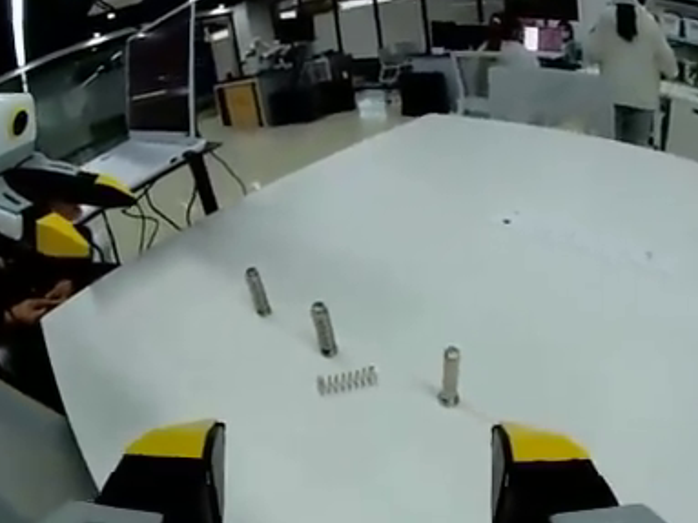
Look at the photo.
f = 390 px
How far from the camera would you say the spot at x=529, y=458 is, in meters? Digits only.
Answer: 0.076
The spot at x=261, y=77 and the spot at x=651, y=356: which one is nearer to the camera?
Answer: spot at x=651, y=356
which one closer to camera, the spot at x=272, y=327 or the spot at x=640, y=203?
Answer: spot at x=272, y=327
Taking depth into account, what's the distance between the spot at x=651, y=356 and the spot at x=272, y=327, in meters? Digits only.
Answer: 0.393
